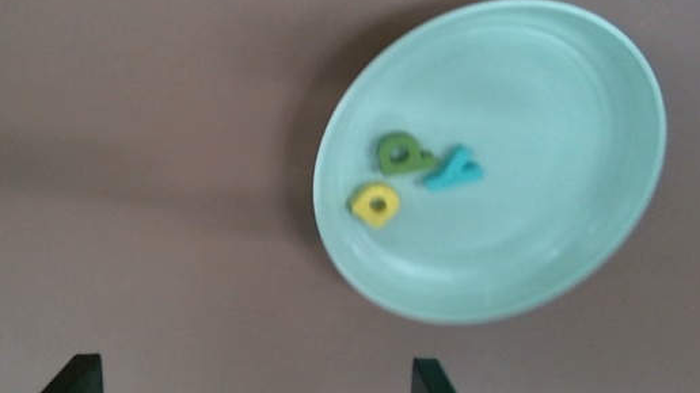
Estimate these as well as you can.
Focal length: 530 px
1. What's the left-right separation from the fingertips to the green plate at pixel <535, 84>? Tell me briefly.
My estimate is 14.5 cm to the right.
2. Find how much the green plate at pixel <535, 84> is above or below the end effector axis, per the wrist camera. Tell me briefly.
About 9.6 cm up.
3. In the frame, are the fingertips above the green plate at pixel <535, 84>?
No.
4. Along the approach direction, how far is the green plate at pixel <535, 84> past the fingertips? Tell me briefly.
Still 13.8 cm.
